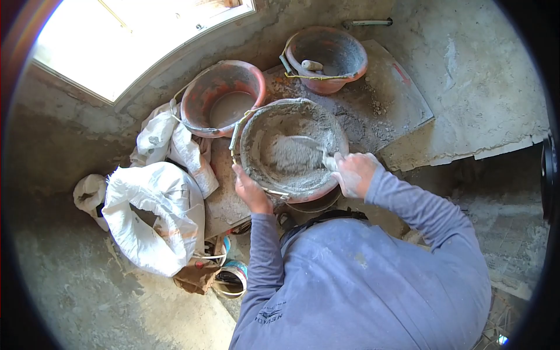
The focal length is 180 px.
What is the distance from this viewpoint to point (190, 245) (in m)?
0.450

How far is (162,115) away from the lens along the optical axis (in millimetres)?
503

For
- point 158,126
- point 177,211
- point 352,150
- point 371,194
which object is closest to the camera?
point 371,194

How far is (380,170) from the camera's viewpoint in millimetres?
318

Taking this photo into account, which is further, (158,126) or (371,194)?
(158,126)

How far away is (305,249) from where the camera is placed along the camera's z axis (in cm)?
42.8

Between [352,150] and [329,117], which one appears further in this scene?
[352,150]

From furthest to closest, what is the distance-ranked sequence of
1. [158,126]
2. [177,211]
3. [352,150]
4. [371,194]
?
1. [352,150]
2. [158,126]
3. [177,211]
4. [371,194]

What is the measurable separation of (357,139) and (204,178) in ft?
1.946

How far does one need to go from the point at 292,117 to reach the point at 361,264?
0.450 m

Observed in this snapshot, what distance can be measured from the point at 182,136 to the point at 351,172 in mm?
535

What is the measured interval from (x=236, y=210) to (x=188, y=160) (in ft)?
0.849

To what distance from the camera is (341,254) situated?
331mm

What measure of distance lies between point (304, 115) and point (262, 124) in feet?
0.413

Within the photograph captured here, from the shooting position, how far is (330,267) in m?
0.310

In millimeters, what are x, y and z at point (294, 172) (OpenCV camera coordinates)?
(44, -17, 554)

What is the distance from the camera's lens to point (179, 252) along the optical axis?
388 mm

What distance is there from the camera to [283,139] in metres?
0.521

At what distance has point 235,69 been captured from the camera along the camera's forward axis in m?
0.531

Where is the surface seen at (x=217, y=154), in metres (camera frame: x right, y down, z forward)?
(-0.250, -0.094, 0.680)

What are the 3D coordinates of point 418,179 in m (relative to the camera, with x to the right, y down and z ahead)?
(1.398, 0.012, 1.423)

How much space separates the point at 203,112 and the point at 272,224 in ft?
1.594
